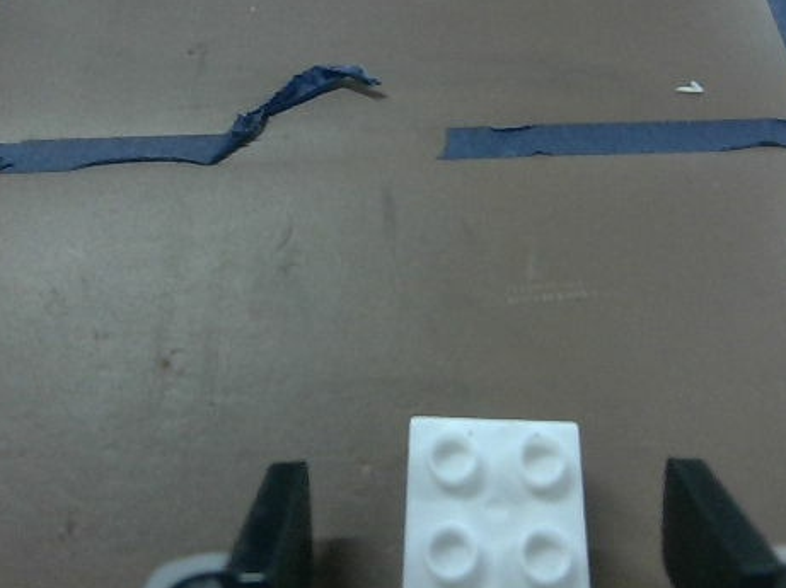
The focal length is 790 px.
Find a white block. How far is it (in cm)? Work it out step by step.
Pixel: (497, 510)
Edges: (406, 515), (583, 520)
Apparent span = √((583 − 406)² + (520 − 515)²) = 177 px
True span ≈ 3.1 cm
Distance from the camera = focal length × true span / apparent span = 790 × 3.1 / 177 = 13.8 cm
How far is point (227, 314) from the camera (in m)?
0.181
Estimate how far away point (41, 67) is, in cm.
21.9
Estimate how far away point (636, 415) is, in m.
0.169
